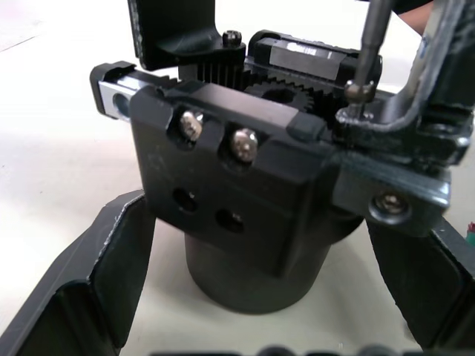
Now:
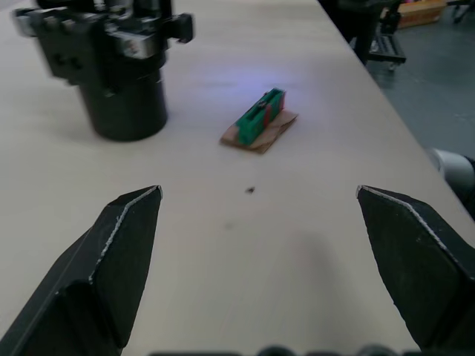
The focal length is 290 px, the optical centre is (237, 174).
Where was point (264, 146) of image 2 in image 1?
out of view
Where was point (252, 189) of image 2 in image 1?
out of view
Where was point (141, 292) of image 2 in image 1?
on the gripper
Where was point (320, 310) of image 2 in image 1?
out of view
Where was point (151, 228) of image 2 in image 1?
on the gripper
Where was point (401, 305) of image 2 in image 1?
on the gripper
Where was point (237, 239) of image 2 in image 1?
out of view
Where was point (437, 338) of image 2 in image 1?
on the gripper
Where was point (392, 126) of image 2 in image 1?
out of view
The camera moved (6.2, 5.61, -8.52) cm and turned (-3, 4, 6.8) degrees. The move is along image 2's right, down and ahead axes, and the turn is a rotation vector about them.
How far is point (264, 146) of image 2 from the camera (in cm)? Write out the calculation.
Same point in image 1: out of view, so can't triangulate
Estimated depth ≈ 17.0 cm
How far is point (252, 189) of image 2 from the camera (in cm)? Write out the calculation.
Same point in image 1: out of view, so can't triangulate
Estimated depth ≈ 14.5 cm
